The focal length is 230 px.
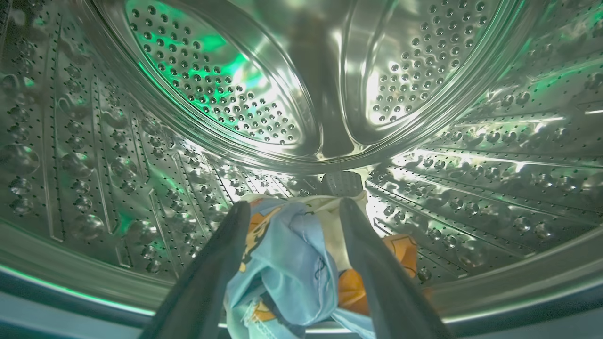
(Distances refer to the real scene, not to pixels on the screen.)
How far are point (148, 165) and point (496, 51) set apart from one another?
1.190 ft

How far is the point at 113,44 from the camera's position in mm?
231

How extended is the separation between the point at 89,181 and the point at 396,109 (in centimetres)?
32.1

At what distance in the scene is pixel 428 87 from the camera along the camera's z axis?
0.259 meters

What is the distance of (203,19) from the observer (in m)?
0.237

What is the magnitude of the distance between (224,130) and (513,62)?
0.318 m

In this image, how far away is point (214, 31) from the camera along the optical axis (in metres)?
0.246

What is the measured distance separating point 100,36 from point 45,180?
0.150m

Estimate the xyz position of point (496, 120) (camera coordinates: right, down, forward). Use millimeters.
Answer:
(185, -40, 212)

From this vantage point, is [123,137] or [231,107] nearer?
[123,137]

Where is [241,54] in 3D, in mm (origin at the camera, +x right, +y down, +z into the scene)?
(-65, -124, 263)

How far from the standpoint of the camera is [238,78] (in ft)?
0.911

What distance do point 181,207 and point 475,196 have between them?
0.937 feet

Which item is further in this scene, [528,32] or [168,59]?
[168,59]

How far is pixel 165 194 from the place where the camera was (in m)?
0.238

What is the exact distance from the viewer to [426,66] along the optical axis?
24.8cm

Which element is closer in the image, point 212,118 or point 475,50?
point 475,50

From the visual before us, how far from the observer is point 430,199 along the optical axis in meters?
0.235

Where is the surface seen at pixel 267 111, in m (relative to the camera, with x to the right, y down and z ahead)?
(-0.041, -0.067, 0.300)

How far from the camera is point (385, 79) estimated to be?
26.7cm

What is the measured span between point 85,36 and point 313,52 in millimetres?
223
